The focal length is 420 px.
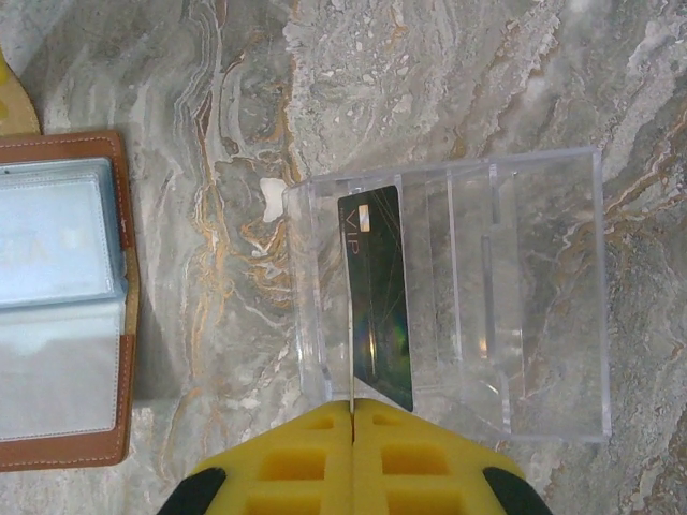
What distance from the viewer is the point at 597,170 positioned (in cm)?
20.1

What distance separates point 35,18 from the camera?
20.3 cm

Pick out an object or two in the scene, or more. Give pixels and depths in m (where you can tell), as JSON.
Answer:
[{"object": "card holder", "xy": [125, 269], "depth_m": 0.207}, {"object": "dark credit card", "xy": [378, 291]}, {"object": "clear plastic tray", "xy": [537, 302]}, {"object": "marbled grey worktop", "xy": [216, 107], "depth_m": 0.203}]

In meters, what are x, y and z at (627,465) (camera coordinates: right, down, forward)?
(0.143, 0.105, 0.210)

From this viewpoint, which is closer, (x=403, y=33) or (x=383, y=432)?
(x=383, y=432)

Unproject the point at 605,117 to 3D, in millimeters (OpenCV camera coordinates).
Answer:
(125, -67, 199)

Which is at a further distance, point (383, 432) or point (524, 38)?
point (524, 38)

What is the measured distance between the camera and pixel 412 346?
0.208m

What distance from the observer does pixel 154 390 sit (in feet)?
0.705

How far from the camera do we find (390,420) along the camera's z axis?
0.078 metres

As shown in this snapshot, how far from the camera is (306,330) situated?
0.690 ft

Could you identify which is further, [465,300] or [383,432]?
[465,300]

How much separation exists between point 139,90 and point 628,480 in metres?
0.313

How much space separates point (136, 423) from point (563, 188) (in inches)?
9.66

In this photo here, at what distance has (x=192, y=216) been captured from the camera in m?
0.208

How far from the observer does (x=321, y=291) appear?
20.9 cm

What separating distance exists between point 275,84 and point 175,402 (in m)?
0.168

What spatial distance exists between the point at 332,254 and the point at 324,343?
4.5 centimetres
